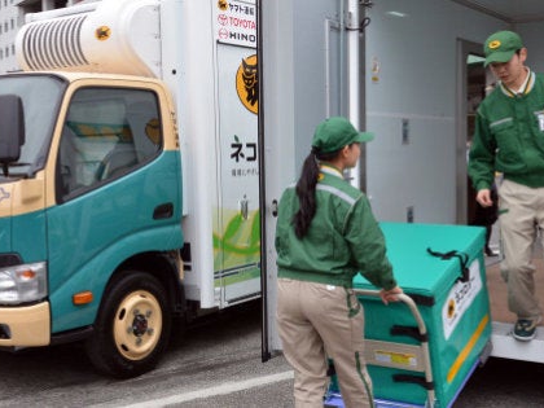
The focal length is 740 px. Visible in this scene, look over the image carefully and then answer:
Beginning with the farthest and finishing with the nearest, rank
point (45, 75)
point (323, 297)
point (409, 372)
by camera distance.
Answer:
point (45, 75), point (409, 372), point (323, 297)

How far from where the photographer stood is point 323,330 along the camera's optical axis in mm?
3209

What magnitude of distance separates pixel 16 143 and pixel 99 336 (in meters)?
1.41

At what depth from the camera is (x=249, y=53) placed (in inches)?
230

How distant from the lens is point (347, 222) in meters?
3.11

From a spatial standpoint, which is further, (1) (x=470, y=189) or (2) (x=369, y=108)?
(1) (x=470, y=189)

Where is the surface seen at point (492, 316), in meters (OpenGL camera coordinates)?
(1.41, -0.72, -4.73)

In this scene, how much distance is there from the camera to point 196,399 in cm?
460

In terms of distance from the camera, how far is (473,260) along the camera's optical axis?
4060 mm

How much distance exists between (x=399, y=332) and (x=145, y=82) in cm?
268

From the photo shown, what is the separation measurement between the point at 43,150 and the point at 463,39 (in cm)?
405

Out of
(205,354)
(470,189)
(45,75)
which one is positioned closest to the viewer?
(45,75)

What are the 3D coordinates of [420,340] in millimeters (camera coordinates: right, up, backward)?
(703, -645, -3515)

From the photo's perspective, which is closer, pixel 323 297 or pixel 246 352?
pixel 323 297

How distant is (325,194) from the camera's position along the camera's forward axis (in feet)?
10.4

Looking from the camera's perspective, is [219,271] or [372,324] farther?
[219,271]

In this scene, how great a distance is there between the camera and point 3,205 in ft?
14.4

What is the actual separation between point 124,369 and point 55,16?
2.83 meters

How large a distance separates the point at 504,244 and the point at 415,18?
241cm

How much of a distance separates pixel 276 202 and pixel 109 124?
1563 millimetres

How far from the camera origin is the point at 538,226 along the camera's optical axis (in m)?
4.14

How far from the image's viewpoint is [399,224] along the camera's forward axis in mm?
4422

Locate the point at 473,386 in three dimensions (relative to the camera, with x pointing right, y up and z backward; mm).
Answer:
(1275, -1157, -4706)
